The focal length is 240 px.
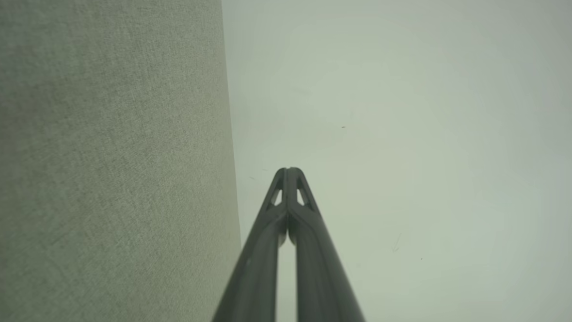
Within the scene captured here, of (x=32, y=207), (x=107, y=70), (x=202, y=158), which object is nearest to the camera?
(x=32, y=207)

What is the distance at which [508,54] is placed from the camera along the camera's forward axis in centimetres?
48.3

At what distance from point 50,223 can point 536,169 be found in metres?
0.88

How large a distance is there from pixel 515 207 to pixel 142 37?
90.3 centimetres

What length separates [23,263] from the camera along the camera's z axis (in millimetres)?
100

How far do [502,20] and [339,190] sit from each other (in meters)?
0.54

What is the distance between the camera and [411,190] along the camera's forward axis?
0.67 m

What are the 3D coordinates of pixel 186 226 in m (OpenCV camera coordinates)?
(-0.102, 0.067, 0.241)

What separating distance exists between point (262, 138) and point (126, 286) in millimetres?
482

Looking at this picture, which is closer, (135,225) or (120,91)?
(120,91)

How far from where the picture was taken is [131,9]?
0.14 metres

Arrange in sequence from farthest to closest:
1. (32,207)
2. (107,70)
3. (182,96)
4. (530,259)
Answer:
(530,259), (182,96), (107,70), (32,207)

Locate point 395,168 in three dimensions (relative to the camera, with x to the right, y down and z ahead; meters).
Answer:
(0.297, 0.019, 0.644)

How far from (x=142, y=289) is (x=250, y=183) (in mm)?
516

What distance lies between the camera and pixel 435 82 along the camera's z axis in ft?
1.73

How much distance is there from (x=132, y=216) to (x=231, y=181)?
24.6cm

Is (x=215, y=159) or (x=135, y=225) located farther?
(x=215, y=159)

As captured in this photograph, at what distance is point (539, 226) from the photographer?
66.0 cm

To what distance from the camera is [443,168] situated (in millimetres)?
605

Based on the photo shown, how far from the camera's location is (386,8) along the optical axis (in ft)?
1.50

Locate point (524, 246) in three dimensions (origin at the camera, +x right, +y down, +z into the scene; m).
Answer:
(0.731, 0.264, 0.700)

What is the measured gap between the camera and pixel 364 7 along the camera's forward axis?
0.46 metres

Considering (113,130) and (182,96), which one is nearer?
(113,130)
